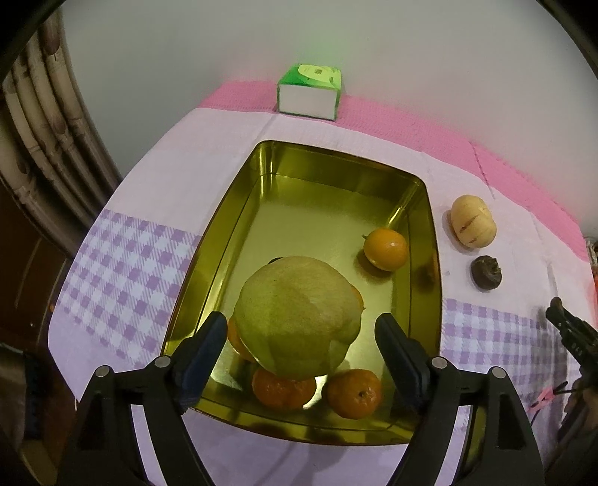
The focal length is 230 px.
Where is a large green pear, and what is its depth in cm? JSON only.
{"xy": [299, 318], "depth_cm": 8.8}
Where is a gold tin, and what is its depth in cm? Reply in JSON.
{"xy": [426, 239], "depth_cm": 17.7}
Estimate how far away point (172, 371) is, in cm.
6.5
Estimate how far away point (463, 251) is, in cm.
21.8
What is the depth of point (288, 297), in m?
0.092
